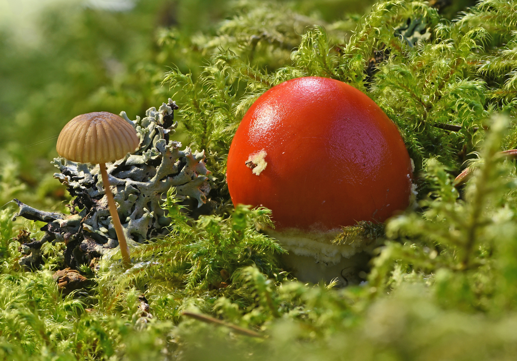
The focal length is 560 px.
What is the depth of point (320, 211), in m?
0.144
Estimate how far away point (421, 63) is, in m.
0.177
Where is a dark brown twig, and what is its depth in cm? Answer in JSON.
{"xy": [223, 323], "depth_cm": 11.5}
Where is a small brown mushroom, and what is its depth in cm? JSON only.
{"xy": [100, 150], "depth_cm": 13.3}
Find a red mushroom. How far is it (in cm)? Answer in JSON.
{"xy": [318, 167], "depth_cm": 14.3}
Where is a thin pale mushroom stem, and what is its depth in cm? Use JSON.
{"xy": [115, 217], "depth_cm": 14.6}
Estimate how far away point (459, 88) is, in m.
0.160
